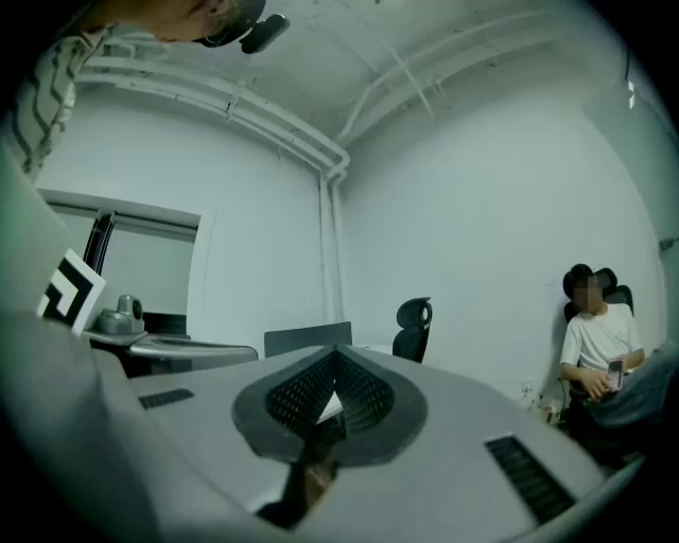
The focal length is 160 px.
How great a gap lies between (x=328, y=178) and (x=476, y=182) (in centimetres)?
157.4

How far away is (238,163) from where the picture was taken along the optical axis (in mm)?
1161

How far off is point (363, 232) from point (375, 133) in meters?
1.486

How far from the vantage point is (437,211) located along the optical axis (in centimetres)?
120.5

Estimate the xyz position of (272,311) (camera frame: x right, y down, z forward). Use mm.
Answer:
(-473, 308, 1123)

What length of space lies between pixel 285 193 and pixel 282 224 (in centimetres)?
36.2

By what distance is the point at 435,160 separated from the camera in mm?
1232

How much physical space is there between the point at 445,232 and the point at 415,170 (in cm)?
74.1

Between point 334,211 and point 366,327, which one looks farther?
point 334,211

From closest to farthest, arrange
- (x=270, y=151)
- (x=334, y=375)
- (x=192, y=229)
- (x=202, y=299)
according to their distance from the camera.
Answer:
(x=334, y=375) < (x=202, y=299) < (x=192, y=229) < (x=270, y=151)

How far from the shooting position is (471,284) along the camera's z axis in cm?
97.6

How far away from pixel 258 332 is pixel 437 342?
1341 millimetres

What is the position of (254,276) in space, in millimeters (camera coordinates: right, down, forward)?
(-595, 48, 1093)

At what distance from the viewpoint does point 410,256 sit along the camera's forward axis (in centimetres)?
133.3

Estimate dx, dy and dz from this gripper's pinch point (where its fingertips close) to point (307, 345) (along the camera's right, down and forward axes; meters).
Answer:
(-0.206, 0.502, 1.000)

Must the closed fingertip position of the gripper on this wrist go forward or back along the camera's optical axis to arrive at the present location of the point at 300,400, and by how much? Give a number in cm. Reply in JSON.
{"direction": "back", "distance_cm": 4.1}

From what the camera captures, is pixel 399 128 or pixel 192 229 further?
pixel 399 128

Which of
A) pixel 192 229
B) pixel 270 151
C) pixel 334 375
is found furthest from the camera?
pixel 270 151

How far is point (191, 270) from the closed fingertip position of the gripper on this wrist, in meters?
1.130

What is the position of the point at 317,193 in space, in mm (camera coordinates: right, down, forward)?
(-218, -904, 1797)

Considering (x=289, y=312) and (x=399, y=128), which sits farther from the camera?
(x=399, y=128)

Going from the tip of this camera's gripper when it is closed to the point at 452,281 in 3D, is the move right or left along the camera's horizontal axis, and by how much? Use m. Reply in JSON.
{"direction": "right", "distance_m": 0.899}

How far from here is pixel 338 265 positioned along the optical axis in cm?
168.6

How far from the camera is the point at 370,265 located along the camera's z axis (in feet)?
5.218

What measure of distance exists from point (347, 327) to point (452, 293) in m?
0.922

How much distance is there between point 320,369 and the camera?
3.19 inches

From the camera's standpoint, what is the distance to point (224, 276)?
0.946 metres
